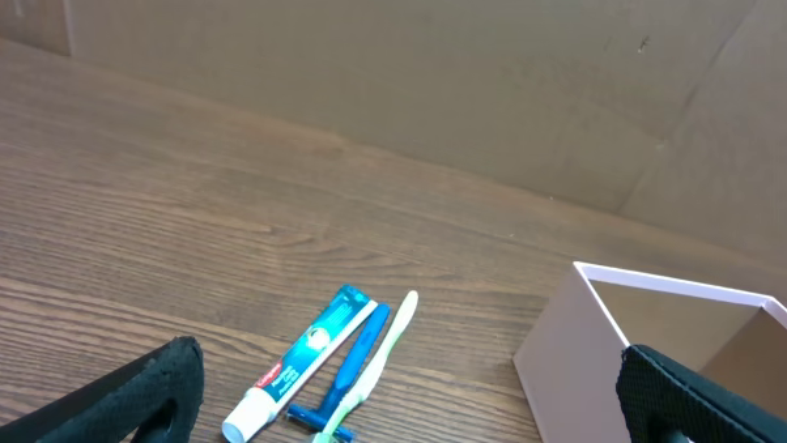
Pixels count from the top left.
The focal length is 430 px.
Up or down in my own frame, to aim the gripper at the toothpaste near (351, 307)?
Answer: Down.
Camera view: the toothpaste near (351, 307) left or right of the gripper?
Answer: Left.
